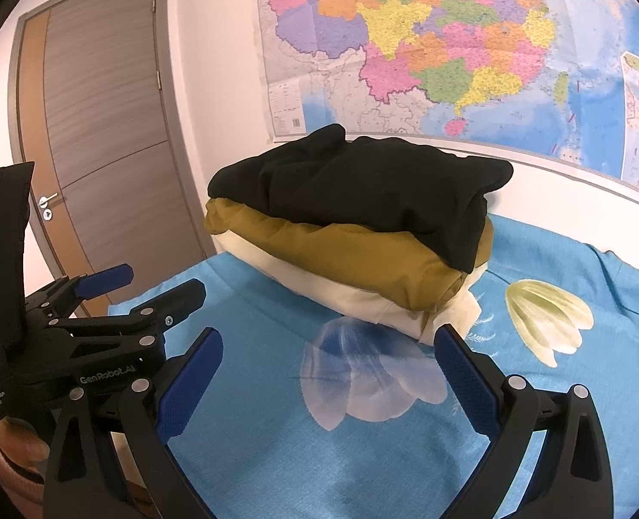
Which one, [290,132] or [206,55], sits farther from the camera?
[206,55]

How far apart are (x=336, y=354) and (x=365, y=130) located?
40.5 centimetres

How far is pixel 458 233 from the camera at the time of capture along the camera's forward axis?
0.580 feet

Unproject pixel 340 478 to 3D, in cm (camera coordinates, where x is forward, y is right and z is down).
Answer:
(14.3, 1.4, 15.9)

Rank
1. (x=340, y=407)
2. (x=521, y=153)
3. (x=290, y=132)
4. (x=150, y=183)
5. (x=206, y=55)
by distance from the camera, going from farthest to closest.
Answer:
(x=150, y=183), (x=206, y=55), (x=290, y=132), (x=521, y=153), (x=340, y=407)

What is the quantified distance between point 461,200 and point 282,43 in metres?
0.596

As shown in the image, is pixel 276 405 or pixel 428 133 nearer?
pixel 276 405

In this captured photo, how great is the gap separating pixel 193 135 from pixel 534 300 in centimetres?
145.4

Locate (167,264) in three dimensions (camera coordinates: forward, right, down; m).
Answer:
(1.331, -0.865, 0.034)

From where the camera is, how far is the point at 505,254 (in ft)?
1.078

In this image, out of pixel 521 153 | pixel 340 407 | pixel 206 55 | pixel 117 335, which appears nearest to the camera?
pixel 117 335

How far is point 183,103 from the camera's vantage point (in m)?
1.034

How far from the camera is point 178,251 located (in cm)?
135.7

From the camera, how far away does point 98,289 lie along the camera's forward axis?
0.163m

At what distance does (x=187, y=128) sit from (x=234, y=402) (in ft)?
4.401

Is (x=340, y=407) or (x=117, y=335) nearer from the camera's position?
(x=117, y=335)

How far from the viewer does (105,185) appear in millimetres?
925

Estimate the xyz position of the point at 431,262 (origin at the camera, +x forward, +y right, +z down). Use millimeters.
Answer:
(200, 90, 2)

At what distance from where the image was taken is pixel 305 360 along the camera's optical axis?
250 millimetres

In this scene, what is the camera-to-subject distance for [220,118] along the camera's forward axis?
0.860m

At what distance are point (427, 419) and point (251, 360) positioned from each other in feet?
0.589

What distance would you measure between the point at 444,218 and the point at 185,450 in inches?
11.42

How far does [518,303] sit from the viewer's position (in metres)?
0.251
